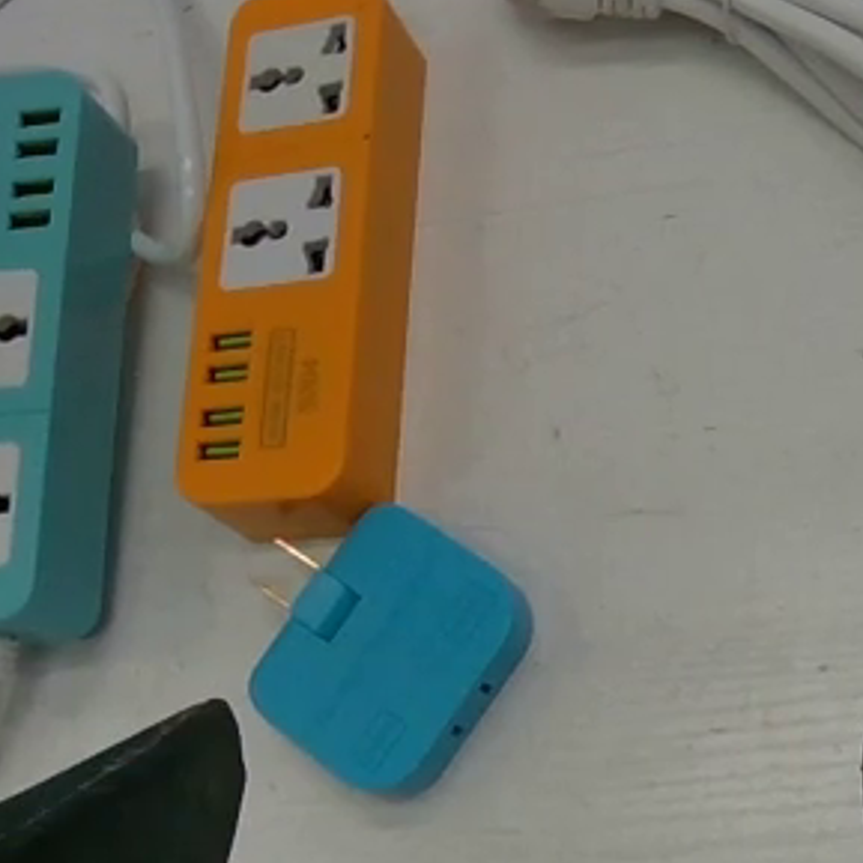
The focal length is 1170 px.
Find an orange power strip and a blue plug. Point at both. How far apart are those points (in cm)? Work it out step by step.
Orange power strip: pixel (294, 383), depth ≈ 30.1 cm
Blue plug: pixel (407, 634), depth ≈ 29.0 cm
Gap across the image ≈ 7.1 cm
Depth gap = 30.1 - 29.0 = 1.1 cm
Distance = sqrt(gap across the image^2 + depth gap^2) = sqrt(7.1^2 + 1.1^2) = 7.2 cm
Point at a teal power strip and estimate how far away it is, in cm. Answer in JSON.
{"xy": [10, 350], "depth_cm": 31.0}
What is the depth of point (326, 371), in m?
0.299
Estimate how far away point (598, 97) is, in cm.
33.6
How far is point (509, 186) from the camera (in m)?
0.336
